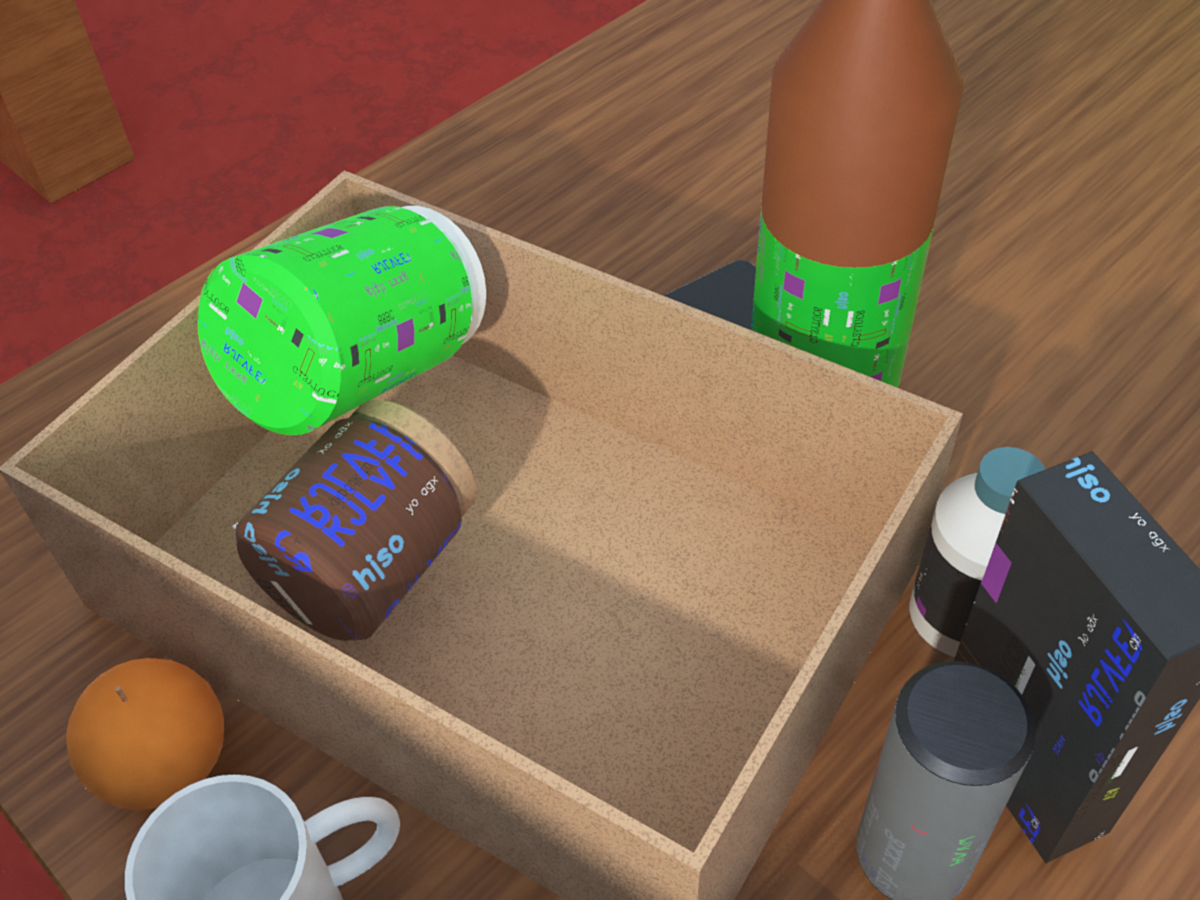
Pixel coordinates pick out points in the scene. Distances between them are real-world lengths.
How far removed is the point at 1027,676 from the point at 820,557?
0.170m

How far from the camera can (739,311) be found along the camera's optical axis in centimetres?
81.3

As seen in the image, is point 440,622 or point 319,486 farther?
point 440,622

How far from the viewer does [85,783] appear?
0.583m

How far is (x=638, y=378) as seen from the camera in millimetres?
714

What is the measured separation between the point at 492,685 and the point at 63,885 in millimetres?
221

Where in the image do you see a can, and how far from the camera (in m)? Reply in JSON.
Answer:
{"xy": [942, 780], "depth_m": 0.476}

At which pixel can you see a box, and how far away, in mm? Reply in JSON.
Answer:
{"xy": [1087, 645], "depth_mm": 489}

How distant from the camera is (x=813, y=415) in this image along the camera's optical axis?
65.5 centimetres

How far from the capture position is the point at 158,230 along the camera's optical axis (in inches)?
78.91

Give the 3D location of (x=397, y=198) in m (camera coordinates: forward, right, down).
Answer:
(0.722, -0.116, -0.144)

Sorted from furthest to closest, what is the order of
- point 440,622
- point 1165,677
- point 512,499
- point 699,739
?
1. point 512,499
2. point 440,622
3. point 699,739
4. point 1165,677

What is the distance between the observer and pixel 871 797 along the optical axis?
54.6cm

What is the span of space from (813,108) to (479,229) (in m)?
0.214

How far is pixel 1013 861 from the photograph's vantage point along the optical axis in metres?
0.585

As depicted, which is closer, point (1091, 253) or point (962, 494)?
point (962, 494)

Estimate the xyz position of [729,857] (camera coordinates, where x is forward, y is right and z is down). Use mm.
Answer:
(514, 53, 166)

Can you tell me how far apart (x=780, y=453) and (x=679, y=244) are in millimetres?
233

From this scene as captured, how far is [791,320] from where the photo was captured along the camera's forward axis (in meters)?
0.662
